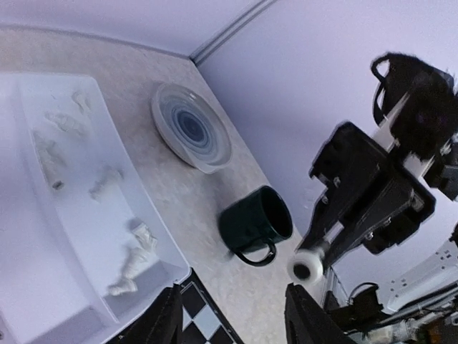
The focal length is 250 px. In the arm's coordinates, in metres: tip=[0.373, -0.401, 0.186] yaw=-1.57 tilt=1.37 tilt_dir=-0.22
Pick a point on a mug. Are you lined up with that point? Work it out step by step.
Mug: pixel (256, 222)
Where the gripper would land, going straight down: (99, 326)
Error right in the image ≈ 0.157 m
Error up in the image ≈ 0.169 m
Image right, in the arm's axes = (cos(yaw), sin(yaw)) = (cos(-1.57), sin(-1.57)) = (0.001, -1.000)
Image up, in the arm's axes = (-sin(yaw), cos(yaw)) = (1.000, 0.001)
Move = error right · image right + error up · image up = 0.157 · (0.001, -1.000) + 0.169 · (1.000, 0.001) = (0.169, -0.157) m
Target = tip + move = (0.373, -0.401) + (0.169, -0.157) = (0.542, -0.558) m
Distance to move = √(0.169² + (-0.157)²) = 0.231 m
Lined up (within 0.02 m)? 0.231 ≥ 0.02, so no
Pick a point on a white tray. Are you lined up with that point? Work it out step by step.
White tray: pixel (66, 241)
Where the gripper would land, going straight down: (99, 326)
Error right in the image ≈ -0.054 m
Error up in the image ≈ 0.055 m
Image right, in the arm's axes = (cos(yaw), sin(yaw)) = (cos(-1.57), sin(-1.57)) = (0.001, -1.000)
Image up, in the arm's axes = (-sin(yaw), cos(yaw)) = (1.000, 0.001)
Move = error right · image right + error up · image up = -0.054 · (0.001, -1.000) + 0.055 · (1.000, 0.001) = (0.055, 0.054) m
Target = tip + move = (0.373, -0.401) + (0.055, 0.054) = (0.428, -0.347) m
Distance to move = √(0.055² + 0.054²) = 0.077 m
Lined up (within 0.02 m)? 0.077 ≥ 0.02, so no
